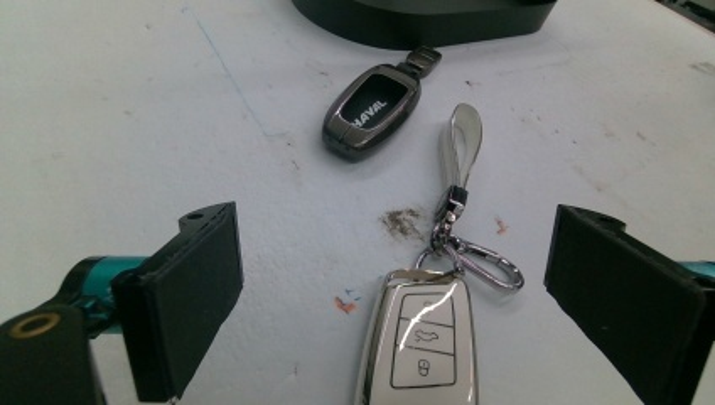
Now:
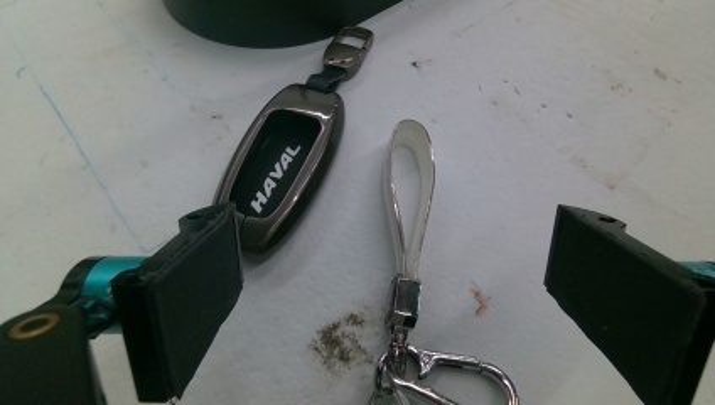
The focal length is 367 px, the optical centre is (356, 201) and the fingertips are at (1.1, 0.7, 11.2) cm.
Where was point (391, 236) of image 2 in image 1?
[443, 173]
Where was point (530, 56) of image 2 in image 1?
[550, 101]
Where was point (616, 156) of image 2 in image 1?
[604, 173]
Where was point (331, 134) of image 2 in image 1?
[410, 101]
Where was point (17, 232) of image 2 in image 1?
[177, 100]
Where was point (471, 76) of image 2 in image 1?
[507, 100]
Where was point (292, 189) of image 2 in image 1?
[383, 121]
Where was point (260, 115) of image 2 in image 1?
[362, 75]
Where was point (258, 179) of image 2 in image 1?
[357, 112]
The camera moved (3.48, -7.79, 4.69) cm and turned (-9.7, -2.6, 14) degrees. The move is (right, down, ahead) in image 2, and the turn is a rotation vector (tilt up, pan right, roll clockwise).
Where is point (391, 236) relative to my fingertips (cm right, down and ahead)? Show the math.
Match in image 1: (443, 173)
Lens distortion: small
With the camera's turn undone = (443, 173) rotated by (9.7, 2.6, -14) degrees = (446, 85)
Shift in y = 85 - 236 = -151 px
Pixels from centre = 85 - 201 = -116 px
Depth = (focal length · move down - pixels from centre · move ahead) / shift = (367 · (-7.79) - (-116) · 4.69) / (-151) = (-2858.93 - (-544.04)) / (-151) = -2314.89 / (-151) = 15.3 cm
Right of the camera = (x - centre x) · depth / focal length = (391 - 356) · 15.3 / 367 = 1.5 cm
Down from the camera = (y - centre y) · depth / focal length = (236 - 201) · 15.3 / 367 = 1.5 cm
Offset = (right, down, depth) - fingertips = (1.5, 1.5, 15.3) - (1.1, 0.7, 11.2) = (0.4, 0.8, 4.1) cm
If I closed now, would that point be between the fingertips? no
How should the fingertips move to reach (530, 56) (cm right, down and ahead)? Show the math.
Match in image 1: (550, 101)
Lens distortion: small
With the camera's turn undone = (550, 101) rotated by (9.7, 2.6, -14) degrees = (546, -25)
Shift in y = -25 - 56 = -81 px
Pixels from centre = -25 - 201 = -226 px
Depth = (focal length · move down - pixels from centre · move ahead) / shift = (367 · (-7.79) - (-226) · 4.69) / (-81) = (-2858.93 - (-1059.94)) / (-81) = -1798.99 / (-81) = 22.2 cm
Right of the camera ≈ 10.7 cm
Down from the camera ≈ -8.9 cm
Offset = (right, down, depth) - fingertips = (10.7, -8.9, 22.2) - (1.1, 0.7, 11.2) = (9.6, -9.6, 11.0) cm
If I closed now, would that point be between the fingertips? no
